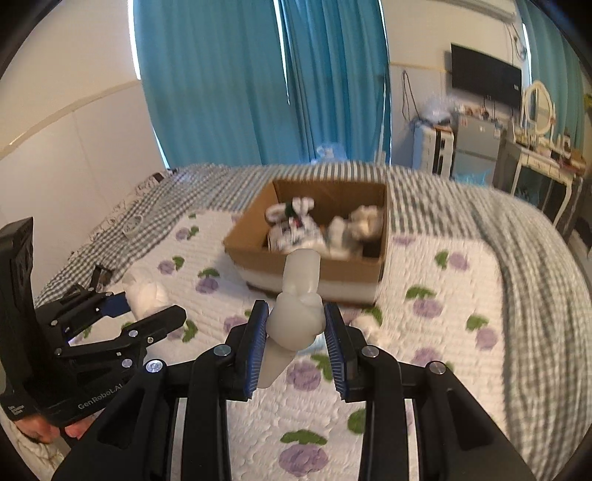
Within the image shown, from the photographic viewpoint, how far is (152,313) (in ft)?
0.46

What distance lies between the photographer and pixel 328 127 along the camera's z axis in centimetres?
203.4

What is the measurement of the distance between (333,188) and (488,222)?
1.278 ft

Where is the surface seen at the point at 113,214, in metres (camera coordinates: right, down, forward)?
(-0.674, -0.127, 0.640)

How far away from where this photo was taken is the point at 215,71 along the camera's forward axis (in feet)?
3.27

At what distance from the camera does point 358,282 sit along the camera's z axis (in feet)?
0.91

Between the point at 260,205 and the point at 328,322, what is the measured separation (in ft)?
1.06

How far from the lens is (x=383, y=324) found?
0.978 feet

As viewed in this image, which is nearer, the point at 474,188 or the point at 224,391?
the point at 224,391

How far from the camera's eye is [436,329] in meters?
0.27

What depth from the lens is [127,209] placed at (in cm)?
67.9

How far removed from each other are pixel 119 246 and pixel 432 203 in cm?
89.1

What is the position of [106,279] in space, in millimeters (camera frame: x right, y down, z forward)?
(-474, 77, 421)

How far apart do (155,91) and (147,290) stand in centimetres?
109.7

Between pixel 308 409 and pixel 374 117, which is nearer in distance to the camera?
pixel 308 409

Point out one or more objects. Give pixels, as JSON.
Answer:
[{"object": "white cable coil", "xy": [133, 224]}, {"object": "grey checked blanket", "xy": [537, 241]}]

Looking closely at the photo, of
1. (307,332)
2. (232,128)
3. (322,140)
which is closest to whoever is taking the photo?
(307,332)

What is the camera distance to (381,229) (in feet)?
1.06
